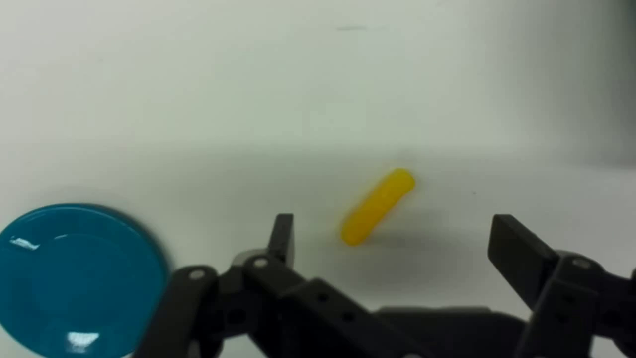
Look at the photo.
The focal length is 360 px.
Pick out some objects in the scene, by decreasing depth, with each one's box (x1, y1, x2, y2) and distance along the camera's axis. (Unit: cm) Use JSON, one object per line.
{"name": "blue plate", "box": [0, 204, 167, 358], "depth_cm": 20.9}
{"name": "yellow cylindrical stick", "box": [341, 169, 415, 246], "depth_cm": 20.2}

